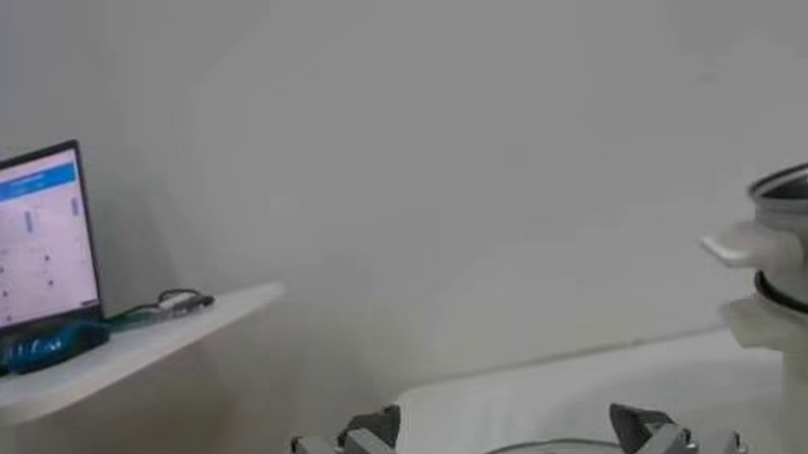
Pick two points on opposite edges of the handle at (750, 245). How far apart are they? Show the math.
Real span ≈ 6.8 cm
Opposite edges: (703, 245), (800, 245)
Apparent span = 800 - 703 = 97 px
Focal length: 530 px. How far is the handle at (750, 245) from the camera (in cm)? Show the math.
Distance from the camera = focal length · real span / apparent span = 530 · 6.8 / 97 = 37.2 cm
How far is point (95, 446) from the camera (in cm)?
92.0
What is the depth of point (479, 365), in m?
0.775
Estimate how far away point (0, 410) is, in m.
0.362
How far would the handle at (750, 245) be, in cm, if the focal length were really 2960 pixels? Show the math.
Distance from the camera = focal length · real span / apparent span = 2960 · 6.8 / 97 = 207.5 cm
